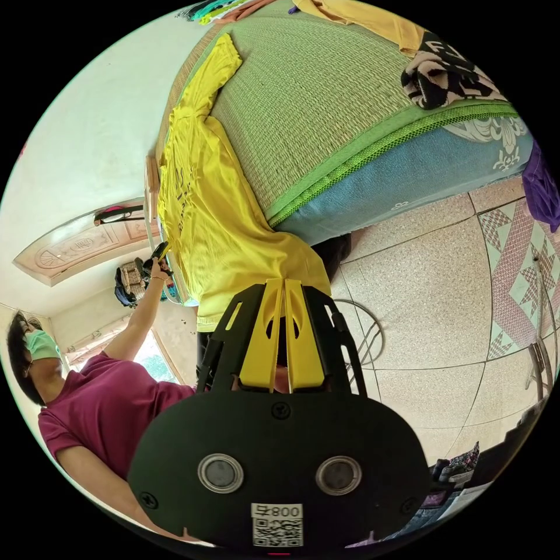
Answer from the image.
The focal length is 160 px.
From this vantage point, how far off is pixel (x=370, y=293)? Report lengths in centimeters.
67.2
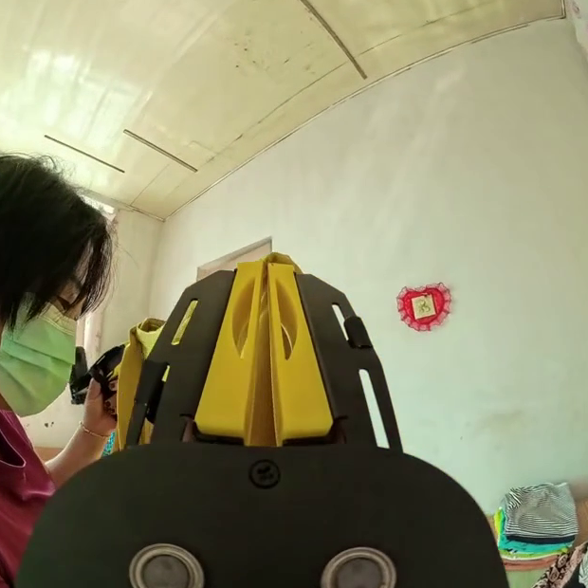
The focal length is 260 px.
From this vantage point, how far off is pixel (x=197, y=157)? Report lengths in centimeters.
235.5
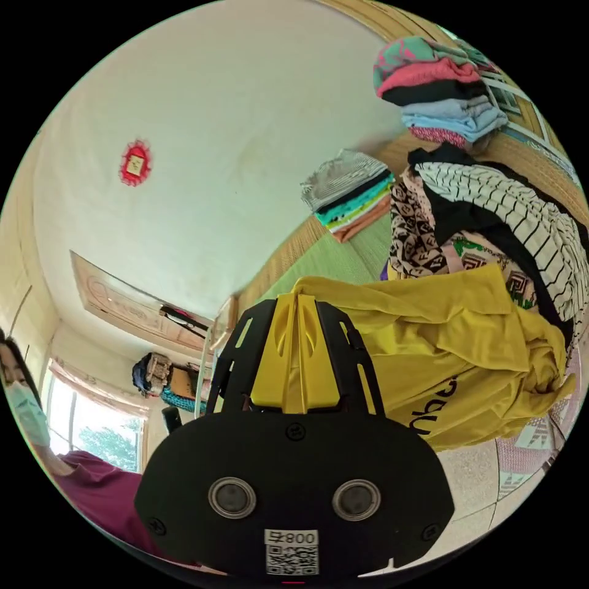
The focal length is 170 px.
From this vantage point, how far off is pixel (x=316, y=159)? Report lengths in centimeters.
72.7
